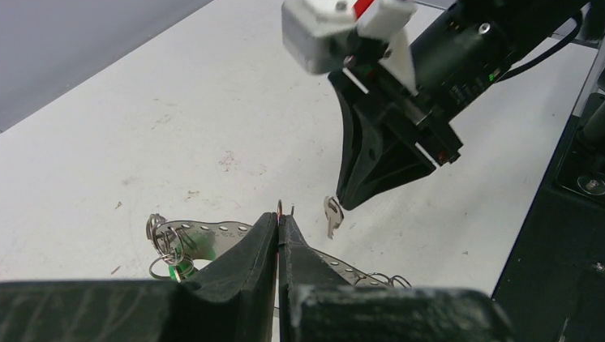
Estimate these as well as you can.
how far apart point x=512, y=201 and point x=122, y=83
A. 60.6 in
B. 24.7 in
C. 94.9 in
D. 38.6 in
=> B
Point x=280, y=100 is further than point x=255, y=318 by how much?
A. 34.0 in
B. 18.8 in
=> B
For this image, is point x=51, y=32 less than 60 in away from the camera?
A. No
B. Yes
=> B
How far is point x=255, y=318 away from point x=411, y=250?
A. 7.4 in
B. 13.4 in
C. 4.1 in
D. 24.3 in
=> B
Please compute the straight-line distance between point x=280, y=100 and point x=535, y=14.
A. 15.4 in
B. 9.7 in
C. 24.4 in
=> A
